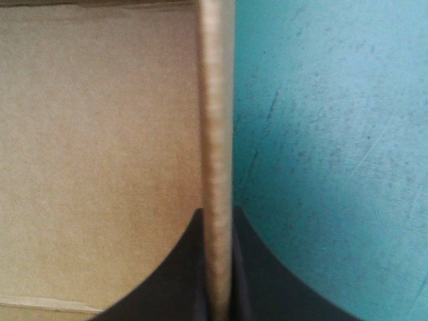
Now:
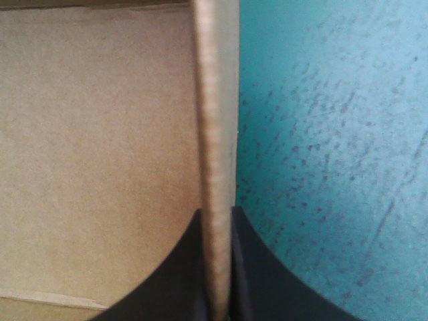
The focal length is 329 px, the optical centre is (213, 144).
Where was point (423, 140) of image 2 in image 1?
[272, 105]
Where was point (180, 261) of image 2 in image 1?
on the gripper
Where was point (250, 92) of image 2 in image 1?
hidden
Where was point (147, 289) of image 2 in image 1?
on the gripper
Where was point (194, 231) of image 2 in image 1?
on the gripper
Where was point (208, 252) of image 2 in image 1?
on the gripper
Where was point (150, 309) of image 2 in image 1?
on the gripper
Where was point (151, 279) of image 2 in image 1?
on the gripper
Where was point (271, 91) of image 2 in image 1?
hidden
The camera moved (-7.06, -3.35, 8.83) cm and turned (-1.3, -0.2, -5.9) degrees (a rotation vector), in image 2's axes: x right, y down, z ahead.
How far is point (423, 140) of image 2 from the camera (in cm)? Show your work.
In image 1: (272, 105)
Lens distortion: small
Without the rotation = (272, 105) rotated by (1.3, 0.2, 5.9) degrees = (277, 104)
Shift in x = 277 - 423 = -146 px
Pixels from centre = 277 - 213 = 64 px
Depth = (focal length · move right - pixels from centre · move ahead) / shift = (329 · (-7.06) - 64 · 8.83) / (-146) = (-2322.74 - 565.12) / (-146) = -2887.86 / (-146) = 19.8 cm
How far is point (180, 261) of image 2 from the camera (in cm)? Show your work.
In image 1: it moves with the camera, so can't triangulate
Depth by eye ≈ 8.3 cm
